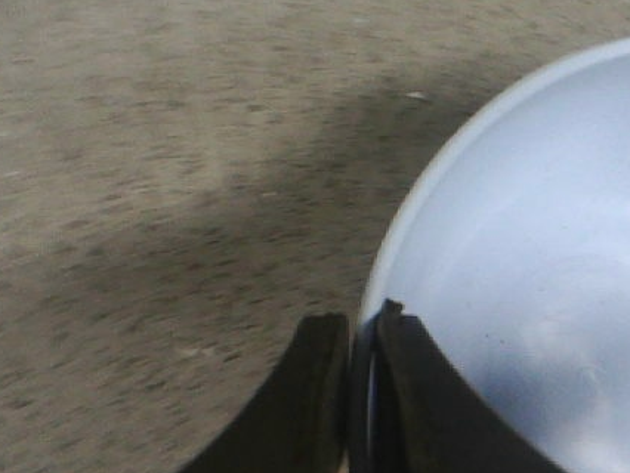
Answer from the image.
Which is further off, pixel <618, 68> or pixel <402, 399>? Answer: Pixel <618, 68>
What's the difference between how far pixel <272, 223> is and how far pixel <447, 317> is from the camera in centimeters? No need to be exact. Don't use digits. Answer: Ten centimetres
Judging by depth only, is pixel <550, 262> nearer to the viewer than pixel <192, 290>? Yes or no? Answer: Yes
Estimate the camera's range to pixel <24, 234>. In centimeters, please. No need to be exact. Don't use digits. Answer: Twenty-five centimetres
